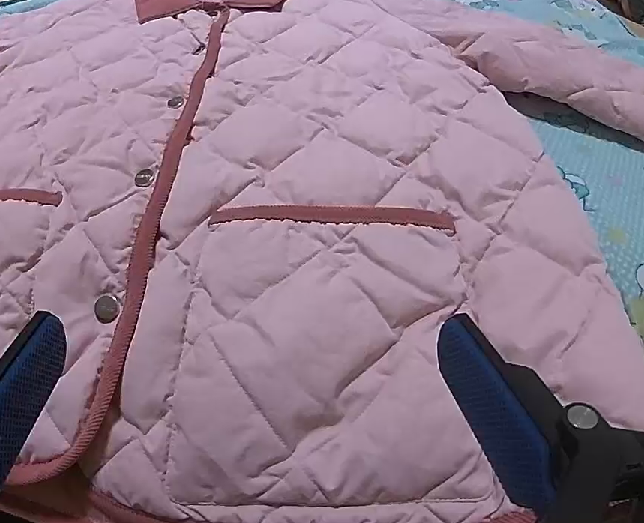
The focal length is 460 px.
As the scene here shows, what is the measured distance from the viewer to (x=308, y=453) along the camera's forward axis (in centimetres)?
19.3

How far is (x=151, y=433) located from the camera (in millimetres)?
197

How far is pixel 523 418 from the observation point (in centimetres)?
7.6

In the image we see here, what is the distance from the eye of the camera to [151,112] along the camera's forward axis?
33.8 centimetres

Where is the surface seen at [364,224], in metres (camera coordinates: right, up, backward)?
(0.024, 0.020, -0.257)

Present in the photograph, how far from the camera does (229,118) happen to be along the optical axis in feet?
1.083

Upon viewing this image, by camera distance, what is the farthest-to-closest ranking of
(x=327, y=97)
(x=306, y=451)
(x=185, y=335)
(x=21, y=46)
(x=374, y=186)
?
1. (x=21, y=46)
2. (x=327, y=97)
3. (x=374, y=186)
4. (x=185, y=335)
5. (x=306, y=451)

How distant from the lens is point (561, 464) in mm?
65

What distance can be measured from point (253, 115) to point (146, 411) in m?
0.229

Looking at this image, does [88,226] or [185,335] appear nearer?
[185,335]

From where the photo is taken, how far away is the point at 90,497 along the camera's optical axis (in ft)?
0.621

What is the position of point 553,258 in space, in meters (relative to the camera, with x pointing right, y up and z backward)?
(0.130, -0.002, -0.234)

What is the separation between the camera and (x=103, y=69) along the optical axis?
1.273ft

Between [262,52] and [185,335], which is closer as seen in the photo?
[185,335]

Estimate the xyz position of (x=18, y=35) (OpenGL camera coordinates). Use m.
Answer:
(-0.368, 0.269, -0.421)

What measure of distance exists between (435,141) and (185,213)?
0.175 meters

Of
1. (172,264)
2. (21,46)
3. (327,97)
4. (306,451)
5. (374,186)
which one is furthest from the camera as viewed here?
(21,46)

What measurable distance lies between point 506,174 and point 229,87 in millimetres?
234

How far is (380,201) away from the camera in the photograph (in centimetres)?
27.0

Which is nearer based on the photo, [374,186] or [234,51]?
[374,186]

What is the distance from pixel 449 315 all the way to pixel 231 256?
0.391ft

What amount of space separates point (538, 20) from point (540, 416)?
25.74 inches

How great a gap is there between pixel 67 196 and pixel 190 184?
0.275 ft
